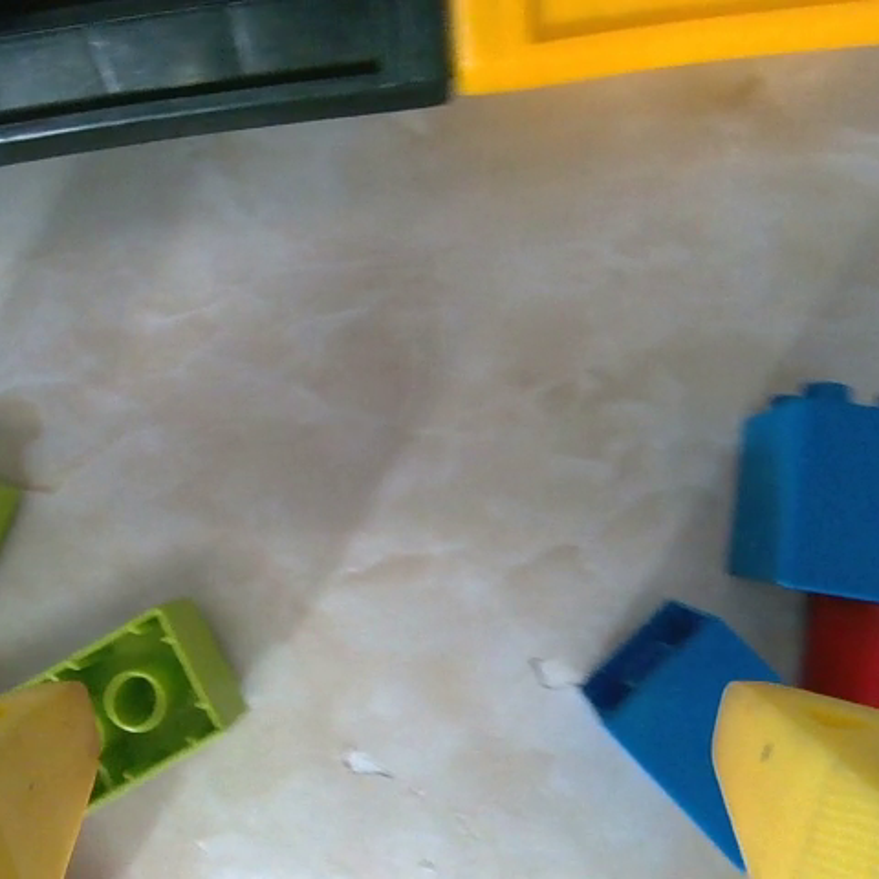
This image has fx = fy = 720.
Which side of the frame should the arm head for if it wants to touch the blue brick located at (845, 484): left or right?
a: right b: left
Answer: a
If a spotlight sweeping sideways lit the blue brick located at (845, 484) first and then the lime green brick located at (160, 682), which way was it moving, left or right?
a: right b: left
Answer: b
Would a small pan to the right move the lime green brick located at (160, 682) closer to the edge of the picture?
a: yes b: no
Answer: a
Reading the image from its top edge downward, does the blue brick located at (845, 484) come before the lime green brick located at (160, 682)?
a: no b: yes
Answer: b
